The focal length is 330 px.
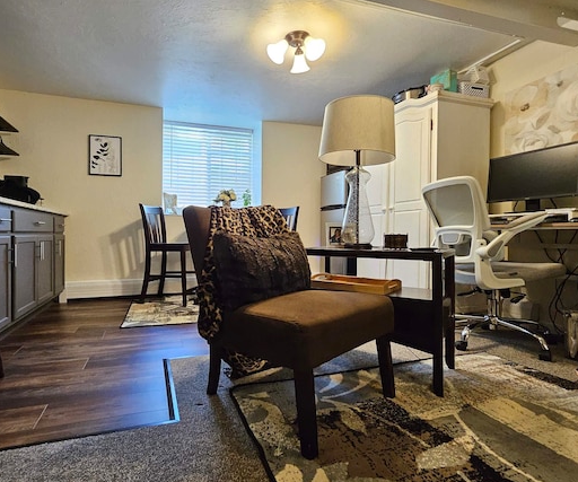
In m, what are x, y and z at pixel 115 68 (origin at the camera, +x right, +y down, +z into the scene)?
(-1.54, -1.52, 2.87)

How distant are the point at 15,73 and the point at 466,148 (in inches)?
160

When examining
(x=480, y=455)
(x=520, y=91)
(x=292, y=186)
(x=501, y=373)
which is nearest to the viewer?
(x=480, y=455)

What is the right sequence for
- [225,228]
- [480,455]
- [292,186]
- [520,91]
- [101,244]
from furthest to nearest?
[292,186]
[101,244]
[520,91]
[225,228]
[480,455]

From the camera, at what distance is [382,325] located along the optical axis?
51.9 inches

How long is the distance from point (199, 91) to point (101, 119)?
118 centimetres

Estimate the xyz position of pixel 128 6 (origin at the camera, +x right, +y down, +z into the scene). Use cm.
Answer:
(-104, -150, 210)

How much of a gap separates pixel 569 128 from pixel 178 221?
12.0 ft

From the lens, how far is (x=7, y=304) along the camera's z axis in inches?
74.6

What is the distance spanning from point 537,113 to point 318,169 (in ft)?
7.92

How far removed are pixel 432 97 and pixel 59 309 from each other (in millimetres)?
3798

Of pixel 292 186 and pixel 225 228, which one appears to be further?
pixel 292 186

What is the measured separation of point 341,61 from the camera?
9.45 feet

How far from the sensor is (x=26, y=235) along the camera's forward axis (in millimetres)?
2206

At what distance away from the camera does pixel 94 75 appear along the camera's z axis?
2.98 m

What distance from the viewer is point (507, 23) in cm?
224

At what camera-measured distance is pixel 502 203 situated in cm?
294

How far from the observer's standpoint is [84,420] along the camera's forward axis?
1167 mm

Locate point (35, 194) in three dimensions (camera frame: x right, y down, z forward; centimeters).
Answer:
(-226, -41, 284)

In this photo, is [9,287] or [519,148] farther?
[519,148]

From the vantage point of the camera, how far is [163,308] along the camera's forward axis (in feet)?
10.1

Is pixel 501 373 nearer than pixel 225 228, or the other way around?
pixel 225 228

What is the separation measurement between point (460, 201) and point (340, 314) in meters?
1.44
